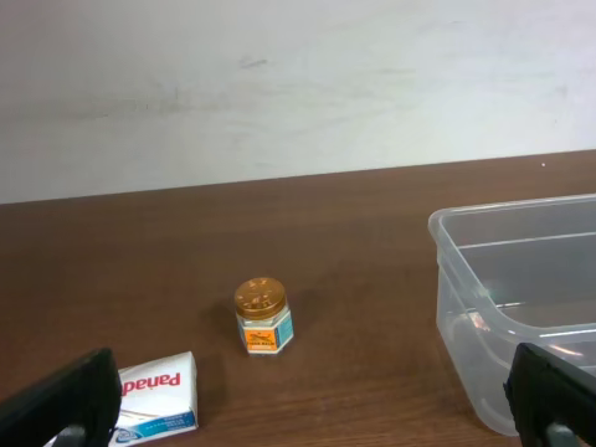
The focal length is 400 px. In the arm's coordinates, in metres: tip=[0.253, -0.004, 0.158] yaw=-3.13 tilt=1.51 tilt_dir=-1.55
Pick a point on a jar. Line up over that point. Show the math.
Jar: pixel (260, 296)
Where the gripper would land: below the picture
Gap right in the picture ≈ -0.051 m
Gap up in the picture ≈ 0.167 m
Picture right, in the arm's axes = (cos(yaw), sin(yaw)) = (cos(-3.13), sin(-3.13)) = (-1.000, -0.012)
Picture up, in the arm's axes = (-sin(yaw), cos(yaw)) = (0.012, -1.000)
Move = gap right * picture right + gap up * picture up = -0.051 * (-1.000, -0.012) + 0.167 * (0.012, -1.000) = (0.053, -0.166) m
Target = tip + move = (0.253, -0.004) + (0.053, -0.166) = (0.306, -0.170) m
Length of the move = sqrt(0.053^2 + (-0.166)^2) = 0.174 m
Lined up already (within 0.02 m)? 0.174 >= 0.02, so no
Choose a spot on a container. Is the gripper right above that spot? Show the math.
Container: pixel (577, 273)
Where the gripper would land: below the picture
Gap right in the picture ≈ 0.203 m
Gap up in the picture ≈ 0.198 m
Picture right, in the arm's axes = (cos(yaw), sin(yaw)) = (cos(-3.13), sin(-3.13)) = (-1.000, -0.012)
Picture up, in the arm's axes = (-sin(yaw), cos(yaw)) = (0.012, -1.000)
Move = gap right * picture right + gap up * picture up = 0.203 * (-1.000, -0.012) + 0.198 * (0.012, -1.000) = (-0.201, -0.200) m
Target = tip + move = (0.253, -0.004) + (-0.201, -0.200) = (0.052, -0.204) m
Length of the move = sqrt((-0.201)^2 + (-0.200)^2) = 0.284 m
Lined up (within 0.02 m)? 0.284 >= 0.02, so no
